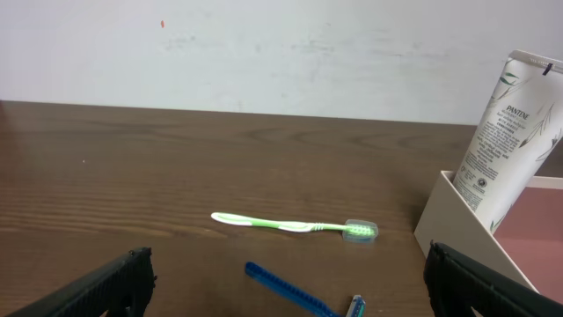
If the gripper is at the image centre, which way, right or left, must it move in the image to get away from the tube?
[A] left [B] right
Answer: [A] left
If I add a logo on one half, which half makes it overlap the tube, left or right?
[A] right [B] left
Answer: [A] right
